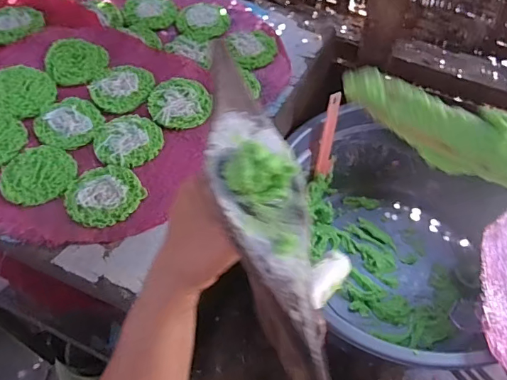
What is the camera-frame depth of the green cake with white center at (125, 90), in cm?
58.3
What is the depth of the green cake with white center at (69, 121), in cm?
55.2
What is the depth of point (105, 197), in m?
0.49
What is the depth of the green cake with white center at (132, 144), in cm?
54.5
